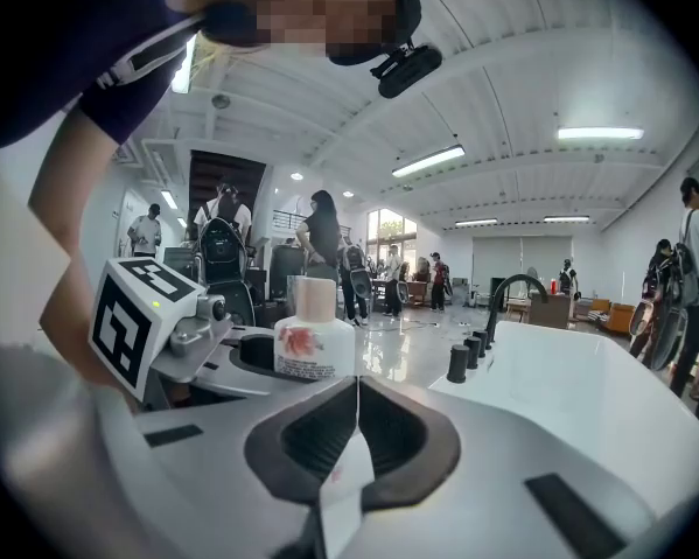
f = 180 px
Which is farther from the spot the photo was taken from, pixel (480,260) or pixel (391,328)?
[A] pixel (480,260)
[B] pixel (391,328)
[A]

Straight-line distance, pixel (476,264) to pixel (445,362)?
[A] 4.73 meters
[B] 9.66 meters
[A]

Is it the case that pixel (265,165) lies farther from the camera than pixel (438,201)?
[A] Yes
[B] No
[B]

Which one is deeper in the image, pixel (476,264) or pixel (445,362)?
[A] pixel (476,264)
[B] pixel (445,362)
[A]

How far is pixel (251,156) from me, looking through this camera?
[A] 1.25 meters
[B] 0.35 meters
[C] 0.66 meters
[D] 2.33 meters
[D]

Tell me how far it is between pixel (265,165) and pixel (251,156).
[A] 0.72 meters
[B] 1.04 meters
[A]

